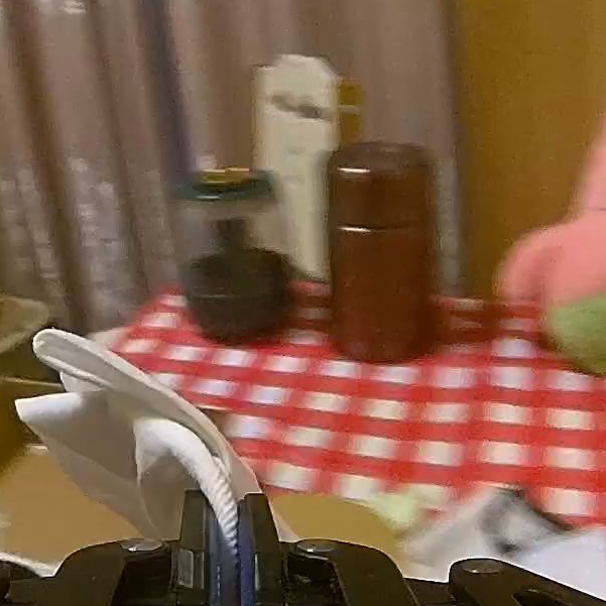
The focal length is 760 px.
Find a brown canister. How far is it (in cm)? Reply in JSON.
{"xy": [378, 186], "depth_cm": 66.6}
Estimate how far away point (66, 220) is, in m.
2.156
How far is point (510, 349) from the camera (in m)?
0.708
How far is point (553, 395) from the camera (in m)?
0.630
